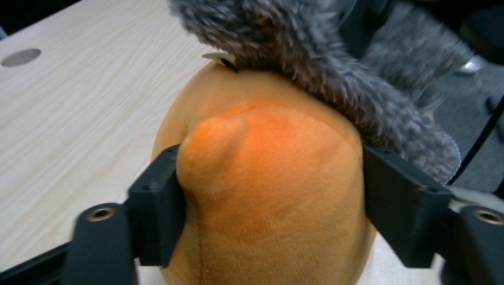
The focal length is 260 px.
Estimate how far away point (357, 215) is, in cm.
8.1
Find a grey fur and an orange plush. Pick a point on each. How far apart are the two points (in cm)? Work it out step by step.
Grey fur: pixel (298, 26), depth ≈ 7.6 cm
Orange plush: pixel (278, 229), depth ≈ 7.2 cm
Difference across the image ≈ 5.9 cm
Depth difference = 7.6 - 7.2 = 0.4 cm
Total distance = √(difference across the image² + depth difference²) = √(5.9² + 0.4²) = 5.9 cm
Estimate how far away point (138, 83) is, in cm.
29.8
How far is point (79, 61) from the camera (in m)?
0.34
